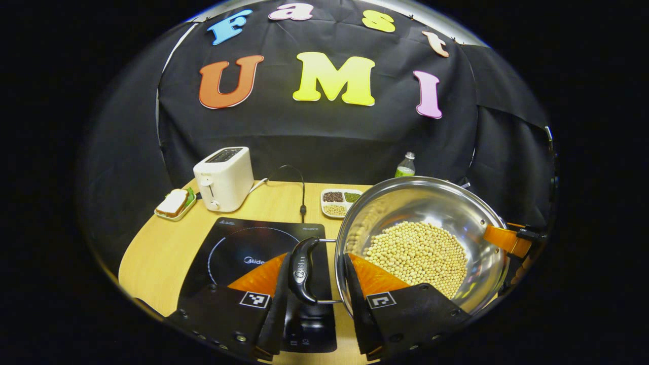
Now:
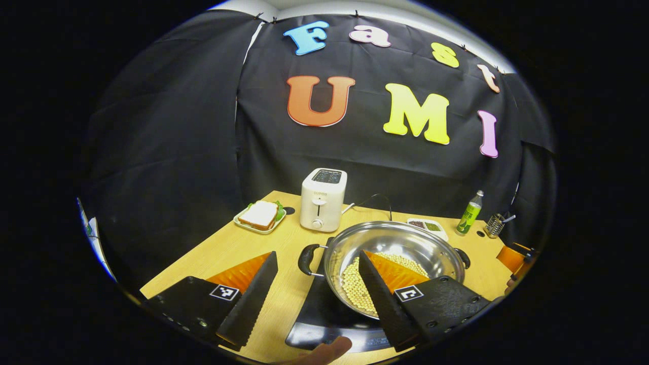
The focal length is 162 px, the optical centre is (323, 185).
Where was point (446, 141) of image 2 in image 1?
[370, 102]
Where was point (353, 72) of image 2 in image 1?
[263, 49]
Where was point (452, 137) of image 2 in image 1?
[378, 97]
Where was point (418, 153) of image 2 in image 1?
[337, 118]
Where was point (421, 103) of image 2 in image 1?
[338, 67]
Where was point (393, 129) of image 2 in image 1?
[303, 96]
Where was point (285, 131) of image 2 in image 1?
[198, 117]
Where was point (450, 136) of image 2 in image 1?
[375, 96]
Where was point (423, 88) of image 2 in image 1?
[342, 52]
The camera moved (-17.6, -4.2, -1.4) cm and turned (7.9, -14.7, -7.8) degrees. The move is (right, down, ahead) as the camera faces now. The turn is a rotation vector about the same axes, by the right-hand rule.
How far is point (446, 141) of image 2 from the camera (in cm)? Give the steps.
In image 1: (370, 102)
Lens distortion: too large to triangulate
Depth ≈ 55.7 cm
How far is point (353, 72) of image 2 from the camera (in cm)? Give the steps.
In image 1: (263, 49)
Lens distortion: too large to triangulate
Depth ≈ 53.2 cm
